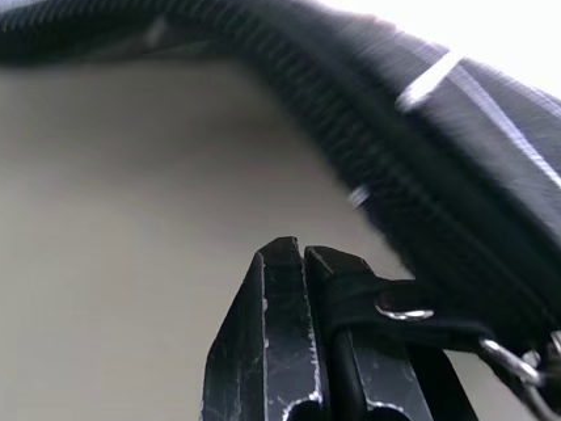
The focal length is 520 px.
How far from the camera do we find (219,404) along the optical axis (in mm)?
61

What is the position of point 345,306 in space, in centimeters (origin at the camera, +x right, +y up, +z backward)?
(0.8, -1.2, -6.7)

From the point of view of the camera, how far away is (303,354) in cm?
6.1

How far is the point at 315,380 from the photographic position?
5.9cm

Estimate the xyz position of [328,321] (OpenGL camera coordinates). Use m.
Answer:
(0.006, -0.014, -0.067)

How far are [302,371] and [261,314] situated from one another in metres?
0.01

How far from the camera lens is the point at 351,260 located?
0.260ft

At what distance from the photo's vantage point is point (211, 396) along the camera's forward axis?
0.205 ft

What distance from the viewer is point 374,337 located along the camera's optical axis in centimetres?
6.4

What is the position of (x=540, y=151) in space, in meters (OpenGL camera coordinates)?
(0.038, 0.009, -0.076)

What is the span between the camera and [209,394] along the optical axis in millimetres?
63

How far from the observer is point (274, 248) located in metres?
0.08

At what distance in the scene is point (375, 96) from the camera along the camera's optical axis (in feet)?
0.23
